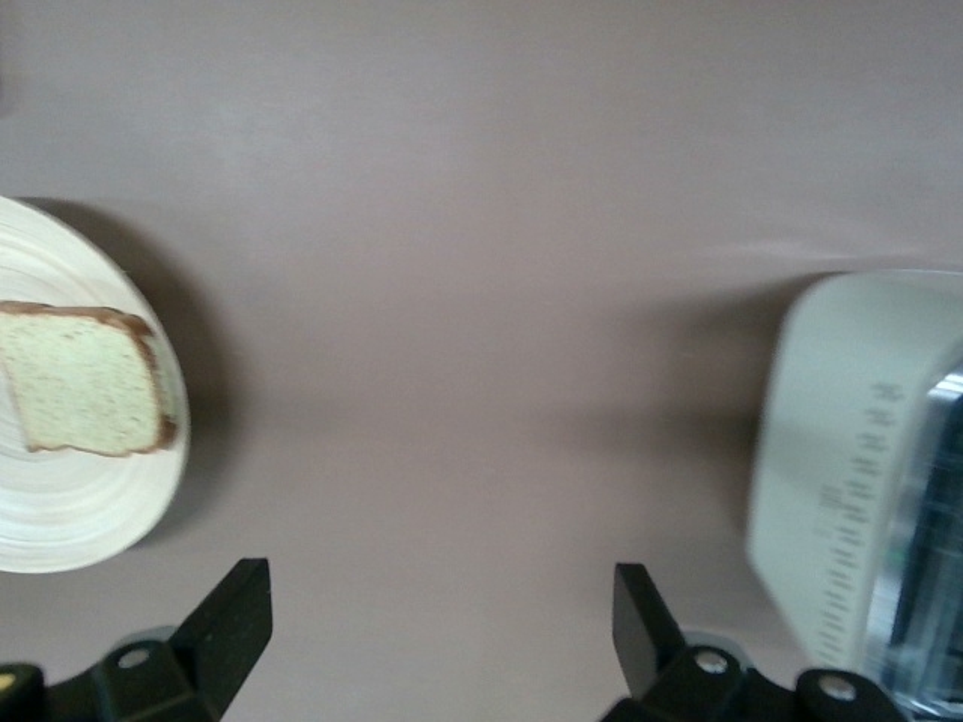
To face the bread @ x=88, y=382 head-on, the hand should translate 27.5 cm to the left and 1.6 cm up.
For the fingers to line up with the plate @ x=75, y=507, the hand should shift 32.0 cm to the left.
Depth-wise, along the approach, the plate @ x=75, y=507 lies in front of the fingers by 30.0 cm.
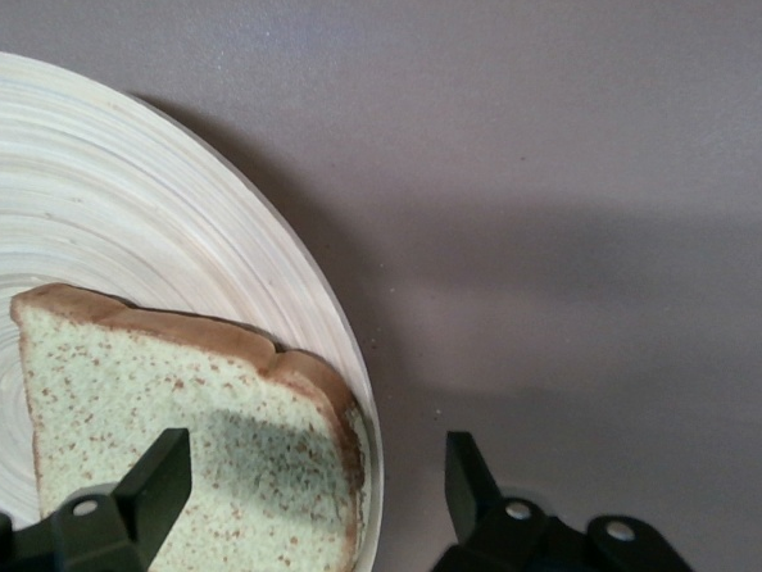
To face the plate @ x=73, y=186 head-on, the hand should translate 9.0 cm to the left and 8.6 cm up.
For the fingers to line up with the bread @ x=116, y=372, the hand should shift 7.3 cm to the left.
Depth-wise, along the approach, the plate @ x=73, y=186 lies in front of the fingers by 2.4 cm.
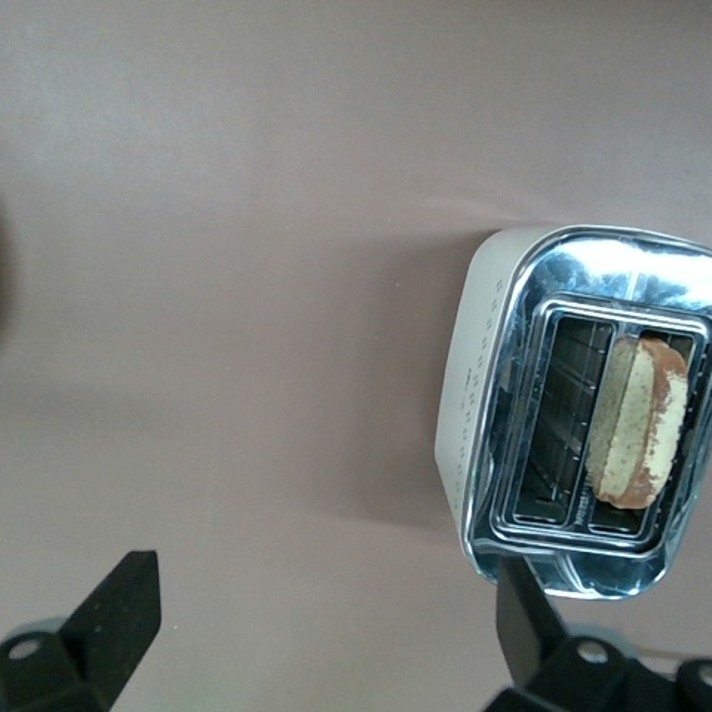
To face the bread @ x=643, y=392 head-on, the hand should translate 17.4 cm to the right and 1.9 cm up.
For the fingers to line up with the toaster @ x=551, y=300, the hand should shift 12.1 cm to the right.
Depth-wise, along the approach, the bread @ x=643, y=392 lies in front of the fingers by 17.8 cm.
